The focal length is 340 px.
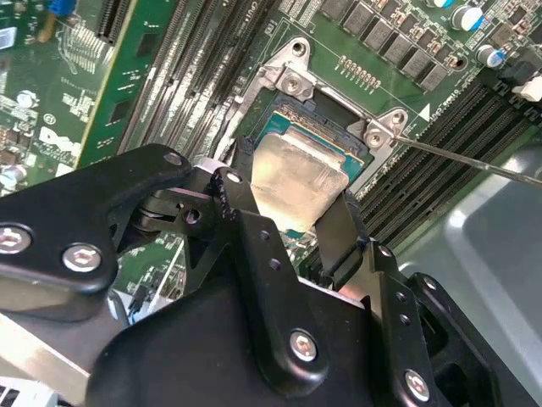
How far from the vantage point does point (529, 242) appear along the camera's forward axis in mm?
145

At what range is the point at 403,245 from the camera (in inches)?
7.80

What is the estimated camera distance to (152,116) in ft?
0.50

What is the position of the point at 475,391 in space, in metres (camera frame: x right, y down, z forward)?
(0.052, 0.047, 0.083)

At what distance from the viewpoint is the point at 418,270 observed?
189mm

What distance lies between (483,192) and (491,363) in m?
0.11

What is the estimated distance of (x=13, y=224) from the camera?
0.06 metres

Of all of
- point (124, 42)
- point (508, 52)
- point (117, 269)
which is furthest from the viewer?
point (508, 52)

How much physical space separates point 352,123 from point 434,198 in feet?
0.22

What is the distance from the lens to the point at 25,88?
0.15m

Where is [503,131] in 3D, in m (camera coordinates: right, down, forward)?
(0.110, -0.033, 0.156)

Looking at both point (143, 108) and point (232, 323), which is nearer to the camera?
point (232, 323)

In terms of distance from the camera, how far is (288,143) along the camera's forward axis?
0.13 metres

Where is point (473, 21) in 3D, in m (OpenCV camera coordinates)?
(0.077, -0.068, 0.125)

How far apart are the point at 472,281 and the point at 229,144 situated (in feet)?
0.44

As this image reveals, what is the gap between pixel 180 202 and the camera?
0.10 meters

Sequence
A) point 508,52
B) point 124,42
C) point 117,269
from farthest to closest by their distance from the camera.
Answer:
point 508,52 → point 124,42 → point 117,269

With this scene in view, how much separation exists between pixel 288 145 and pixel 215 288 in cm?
7.6

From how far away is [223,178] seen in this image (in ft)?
0.36

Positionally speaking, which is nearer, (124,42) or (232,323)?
(232,323)

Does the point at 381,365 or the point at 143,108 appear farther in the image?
the point at 143,108

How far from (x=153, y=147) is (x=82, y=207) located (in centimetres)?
4.0
